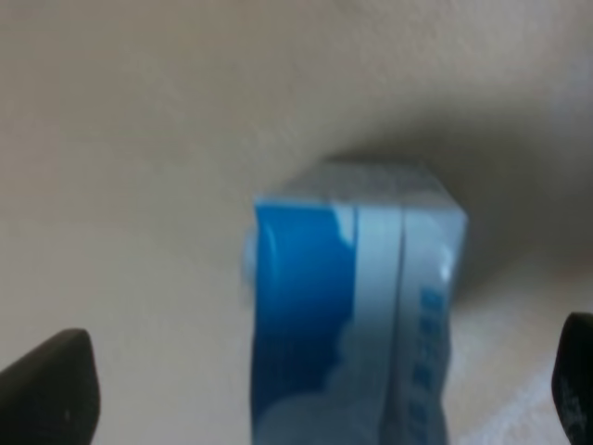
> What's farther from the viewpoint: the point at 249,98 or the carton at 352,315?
The point at 249,98 is further away.
